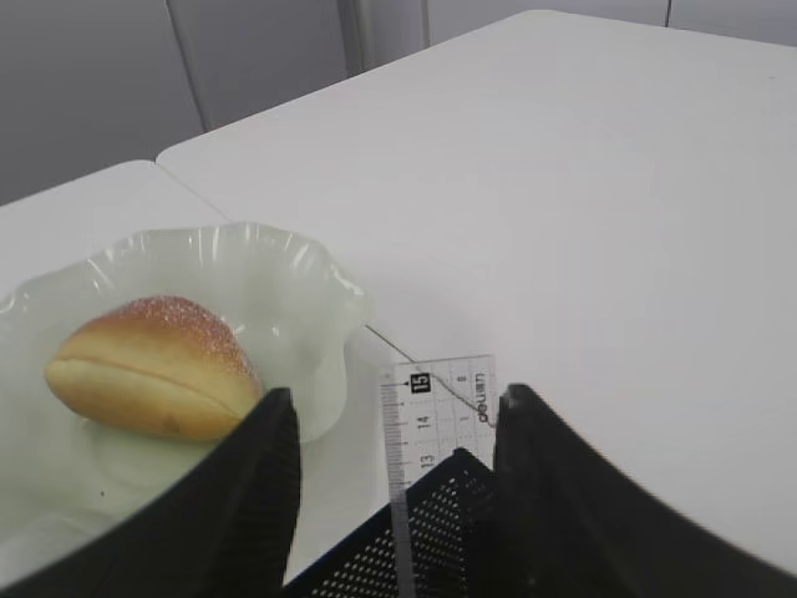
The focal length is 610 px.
Q1. Where is the bread left-right relative to the gripper fingers, and how far?
(A) 11.1 cm left
(B) 11.1 cm right
A1. A

Q2. from the fingertips, is the plate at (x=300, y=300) under 20 cm away
(A) Yes
(B) No
A2. B

Q3. how far forward must the claw go to be level with the bread
(A) 6.9 cm
(B) 14.8 cm
(C) 31.4 cm
A3. B

